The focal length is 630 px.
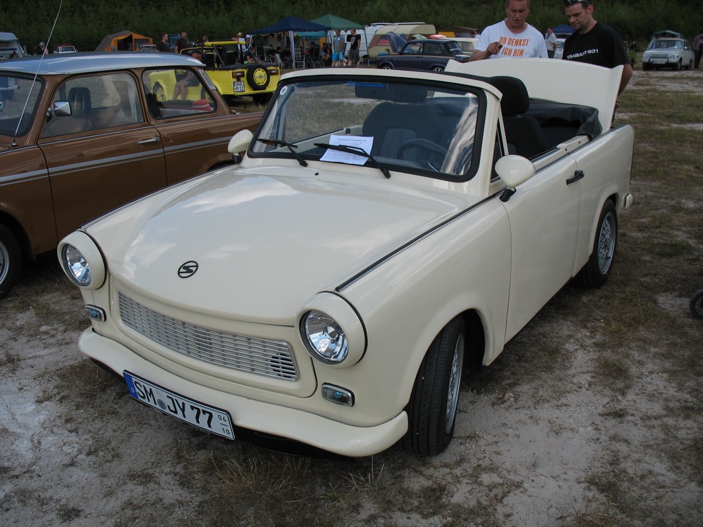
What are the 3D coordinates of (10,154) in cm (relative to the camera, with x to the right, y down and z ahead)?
(-243, -78, 447)

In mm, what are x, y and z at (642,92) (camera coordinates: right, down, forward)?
(8291, -4865, 17875)

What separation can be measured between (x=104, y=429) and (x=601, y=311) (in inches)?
125

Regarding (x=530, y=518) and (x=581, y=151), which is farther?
(x=581, y=151)

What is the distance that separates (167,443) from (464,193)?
6.12 feet

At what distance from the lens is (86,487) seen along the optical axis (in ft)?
8.83

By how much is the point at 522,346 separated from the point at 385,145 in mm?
1512

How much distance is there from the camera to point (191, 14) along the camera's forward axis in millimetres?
53031

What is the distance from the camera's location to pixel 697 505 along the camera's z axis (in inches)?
98.3

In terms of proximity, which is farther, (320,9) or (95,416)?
(320,9)

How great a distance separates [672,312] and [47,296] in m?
4.46

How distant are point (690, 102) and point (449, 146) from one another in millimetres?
14413

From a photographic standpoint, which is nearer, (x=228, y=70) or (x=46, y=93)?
(x=46, y=93)

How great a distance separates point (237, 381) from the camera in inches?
96.0

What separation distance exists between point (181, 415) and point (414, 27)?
35.9m

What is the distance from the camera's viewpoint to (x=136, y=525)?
2471 millimetres

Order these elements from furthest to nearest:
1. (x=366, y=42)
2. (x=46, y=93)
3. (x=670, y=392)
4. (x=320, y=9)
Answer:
(x=320, y=9) → (x=366, y=42) → (x=46, y=93) → (x=670, y=392)

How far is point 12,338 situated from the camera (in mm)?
4066

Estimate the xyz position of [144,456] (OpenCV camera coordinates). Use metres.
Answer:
(-0.95, 0.89, 2.88)

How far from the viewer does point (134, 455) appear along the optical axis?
290 centimetres

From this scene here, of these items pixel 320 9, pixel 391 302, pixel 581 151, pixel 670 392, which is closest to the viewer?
pixel 391 302

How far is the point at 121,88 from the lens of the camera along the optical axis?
5305 millimetres

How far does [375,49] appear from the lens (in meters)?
32.6
